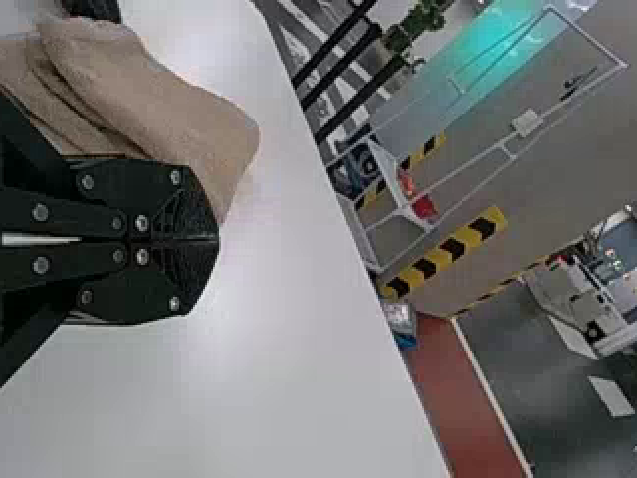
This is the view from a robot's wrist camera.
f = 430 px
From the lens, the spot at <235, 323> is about 36 cm away.
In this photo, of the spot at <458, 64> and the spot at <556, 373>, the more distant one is the spot at <556, 373>.
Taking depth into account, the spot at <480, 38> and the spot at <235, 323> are 264 cm apart.
